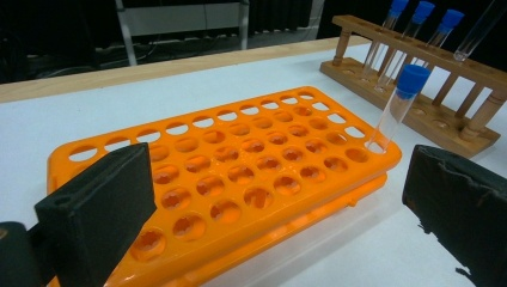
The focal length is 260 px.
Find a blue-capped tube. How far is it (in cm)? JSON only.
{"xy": [414, 75], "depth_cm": 16.2}
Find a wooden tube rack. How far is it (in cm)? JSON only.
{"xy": [458, 133], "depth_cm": 29.6}
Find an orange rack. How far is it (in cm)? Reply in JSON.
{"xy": [263, 162], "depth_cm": 19.2}
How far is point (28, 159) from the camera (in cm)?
23.6
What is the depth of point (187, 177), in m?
0.172
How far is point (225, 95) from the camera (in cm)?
34.9
